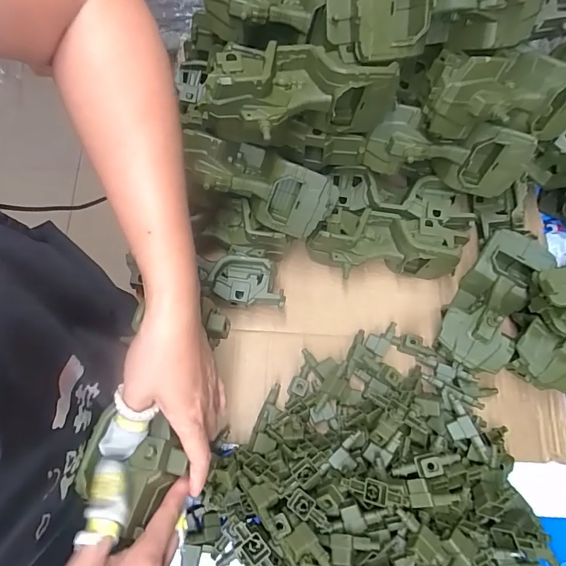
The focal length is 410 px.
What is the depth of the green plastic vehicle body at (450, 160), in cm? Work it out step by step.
Edge pixels: (369, 135), (525, 172)
Real span ~ 17.6 cm
Span in the image = sqrt((525 - 369)**2 + (172 - 135)**2) = 160 px
Distance from the camera = focal length * real span / span in the image = 410 * 17.6 / 160 = 45.1 cm
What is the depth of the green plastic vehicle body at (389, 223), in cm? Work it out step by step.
Edge pixels: (317, 225), (467, 242)
Real span ~ 18.8 cm
Span in the image = sqrt((467 - 317)**2 + (242 - 225)**2) = 151 px
Distance from the camera = focal length * real span / span in the image = 410 * 18.8 / 151 = 51.0 cm
